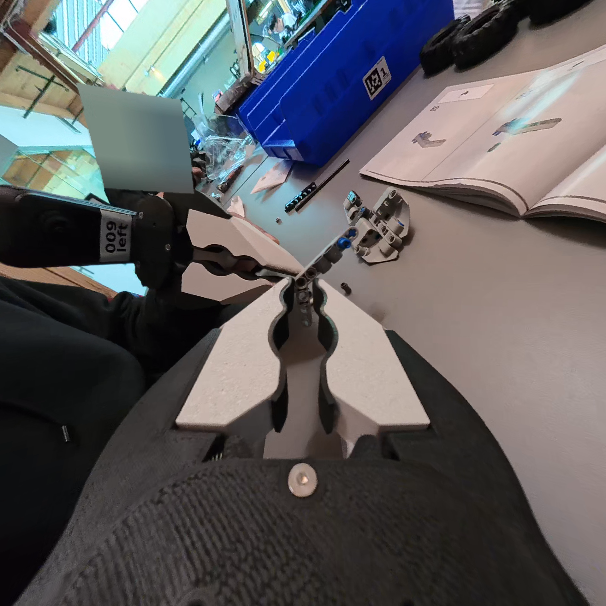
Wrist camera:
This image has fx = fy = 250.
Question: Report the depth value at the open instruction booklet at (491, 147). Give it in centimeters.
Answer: 17.4

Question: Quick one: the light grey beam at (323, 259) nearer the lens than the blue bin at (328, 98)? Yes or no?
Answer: yes

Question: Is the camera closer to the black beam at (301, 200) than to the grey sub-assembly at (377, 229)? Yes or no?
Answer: no

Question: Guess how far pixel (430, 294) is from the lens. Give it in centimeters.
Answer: 16.1

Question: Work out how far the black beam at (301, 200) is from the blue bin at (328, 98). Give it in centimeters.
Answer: 13.3

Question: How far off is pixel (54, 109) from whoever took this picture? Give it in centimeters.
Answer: 483.8

